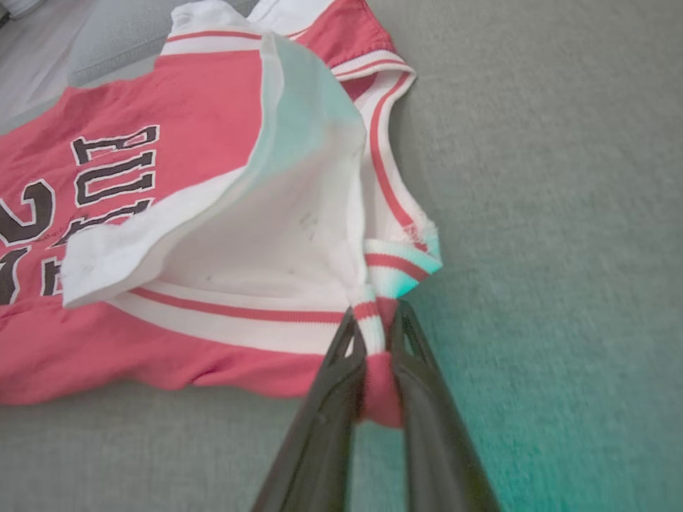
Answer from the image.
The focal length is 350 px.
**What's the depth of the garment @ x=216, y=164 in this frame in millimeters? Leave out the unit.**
189

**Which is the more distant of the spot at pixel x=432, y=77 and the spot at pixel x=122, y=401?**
spot at pixel x=432, y=77

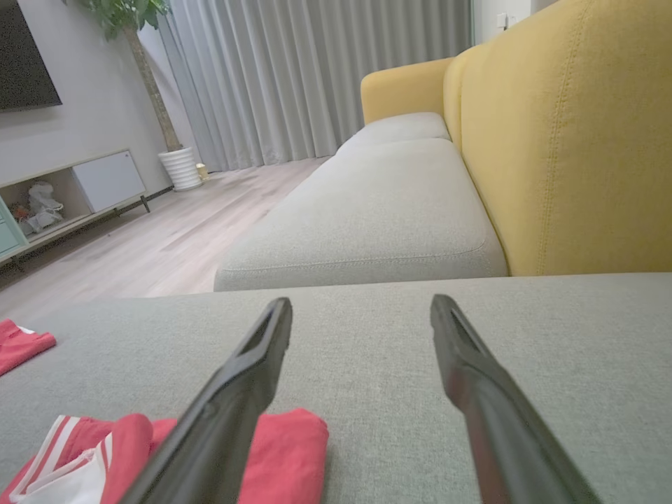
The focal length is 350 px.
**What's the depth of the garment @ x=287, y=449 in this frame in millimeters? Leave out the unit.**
203

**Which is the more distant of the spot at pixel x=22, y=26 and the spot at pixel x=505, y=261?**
spot at pixel x=22, y=26

